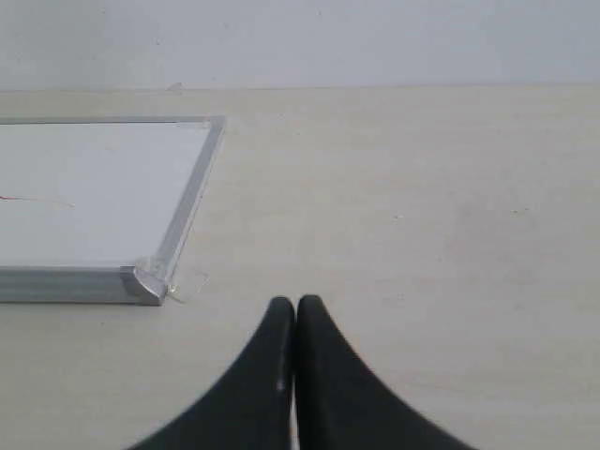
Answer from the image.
Looking through the camera, the whiteboard at (95, 187) is about 0.478 m away.
The spot at (196, 84) has a depth from the camera of 0.687 m.
Relative to the camera, the spot at (164, 150) sits at a depth of 0.536 m.
The range from the camera to the spot at (596, 297) is 0.335 m.
From the camera's viewpoint, the farther of the spot at (391, 378) and the spot at (163, 278) is the spot at (163, 278).
The camera is separated from the spot at (31, 183) by 0.491 m.
The actual distance between the whiteboard at (95, 187) and the spot at (391, 378) is close to 0.350 m.
